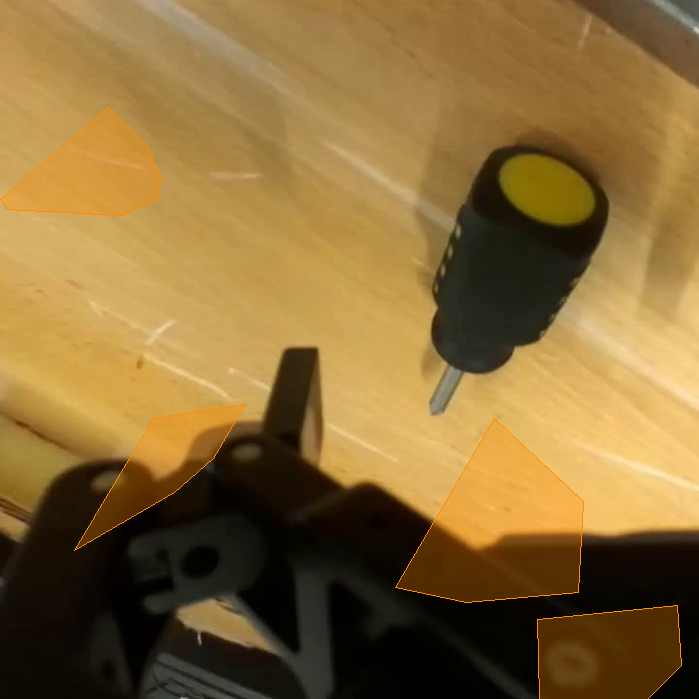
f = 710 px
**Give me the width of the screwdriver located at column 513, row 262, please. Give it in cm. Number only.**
2.9

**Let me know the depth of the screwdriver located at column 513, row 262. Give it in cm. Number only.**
14.9

